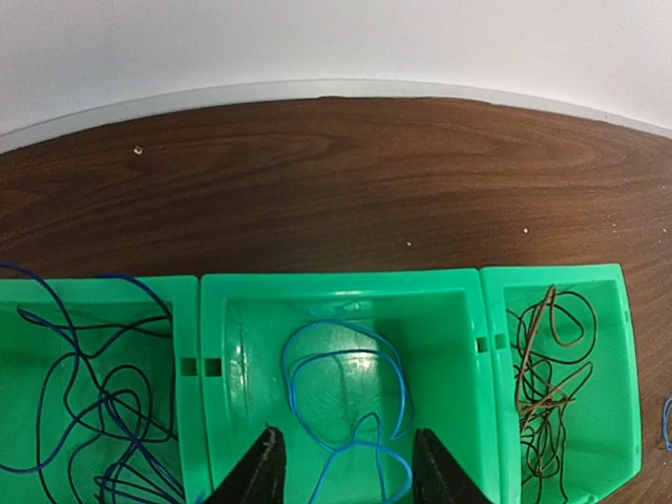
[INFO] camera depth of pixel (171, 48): 21cm
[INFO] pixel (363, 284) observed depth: 14cm
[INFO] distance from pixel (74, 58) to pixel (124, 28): 5cm
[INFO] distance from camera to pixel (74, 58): 18cm
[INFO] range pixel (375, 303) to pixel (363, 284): 2cm
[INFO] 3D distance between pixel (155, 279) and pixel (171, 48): 20cm
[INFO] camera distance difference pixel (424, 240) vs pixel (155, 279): 12cm
